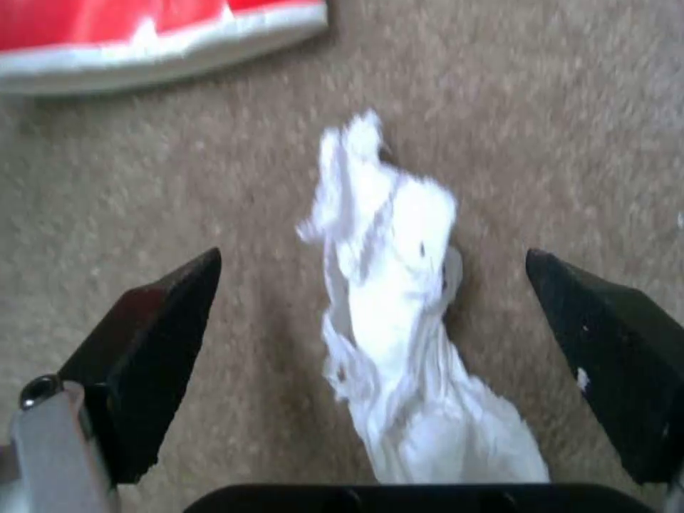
Question: From this vantage point, how far off is point (635, 314)? Answer in a sentence.
Answer: The estimated depth of point (635, 314) from the camera is 82 mm.

Question: I'd like the distance from the camera to point (53, 58). Answer in a sentence.
Answer: Point (53, 58) appears at a camera distance of 160 mm.

Question: Estimate the camera's range to point (52, 34). Answer in a sentence.
Answer: In this image, the depth of point (52, 34) is roughly 160 mm.

Question: Distance between point (635, 314) and point (30, 47) please
Answer in a sentence.
Answer: The distance separating point (635, 314) and point (30, 47) is roughly 243 mm.

Question: Given 400 mm, is point (579, 52) nearer the camera than that? (Y/N)
Answer: Y

Question: How far back from the lens is point (477, 165)? Answer in a sentence.
Answer: Measured from the camera, point (477, 165) is 158 mm away.

Question: How far does point (30, 47) lie from the point of view of this shot? Answer in a sentence.
Answer: Point (30, 47) is at a depth of 160 mm.

